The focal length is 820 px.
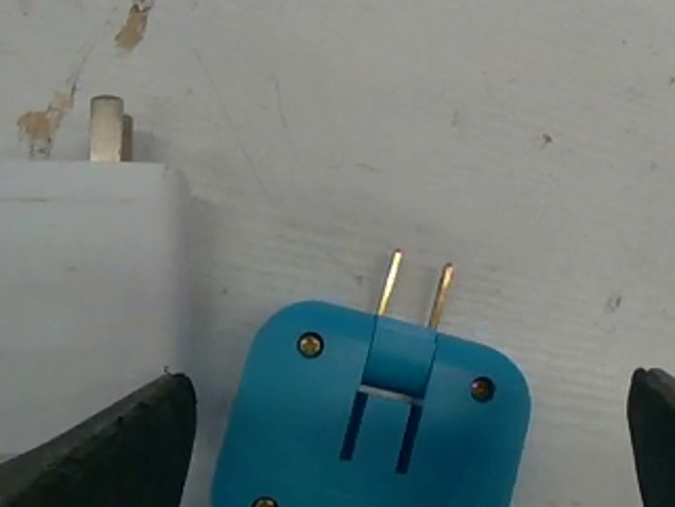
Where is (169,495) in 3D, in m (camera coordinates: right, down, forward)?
(-0.028, 0.040, 0.141)

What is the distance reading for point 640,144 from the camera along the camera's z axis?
20.9cm

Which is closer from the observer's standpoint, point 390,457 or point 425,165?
point 390,457

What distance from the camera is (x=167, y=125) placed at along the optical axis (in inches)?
7.86

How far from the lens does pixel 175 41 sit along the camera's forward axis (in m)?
0.203

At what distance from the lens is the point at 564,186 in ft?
0.674

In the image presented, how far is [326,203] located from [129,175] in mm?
50

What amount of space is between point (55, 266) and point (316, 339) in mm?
54

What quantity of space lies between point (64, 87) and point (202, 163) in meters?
0.036

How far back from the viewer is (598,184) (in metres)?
0.206

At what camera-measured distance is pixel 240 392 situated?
0.176 m

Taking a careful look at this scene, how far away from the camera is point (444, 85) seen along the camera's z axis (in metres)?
0.207

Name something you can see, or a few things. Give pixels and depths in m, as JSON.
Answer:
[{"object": "white adapter", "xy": [30, 301], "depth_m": 0.162}, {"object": "blue two-prong plug", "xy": [373, 444], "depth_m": 0.178}]

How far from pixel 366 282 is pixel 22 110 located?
8.8 cm

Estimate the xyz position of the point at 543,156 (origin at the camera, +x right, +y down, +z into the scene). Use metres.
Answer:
(0.053, -0.025, 0.206)

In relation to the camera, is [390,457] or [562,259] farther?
[562,259]

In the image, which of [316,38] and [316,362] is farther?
[316,38]

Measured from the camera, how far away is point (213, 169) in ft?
0.653
